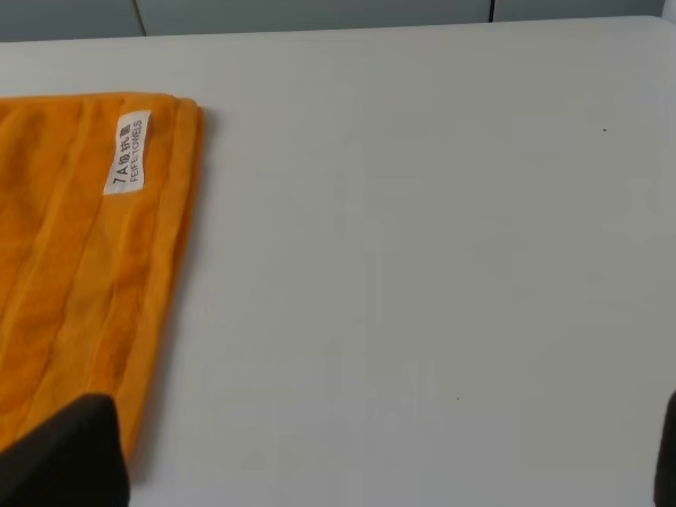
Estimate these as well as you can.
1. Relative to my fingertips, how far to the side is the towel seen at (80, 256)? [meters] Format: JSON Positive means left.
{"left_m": 0.178}
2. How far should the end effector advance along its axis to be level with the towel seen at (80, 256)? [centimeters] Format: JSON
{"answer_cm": 31.7}
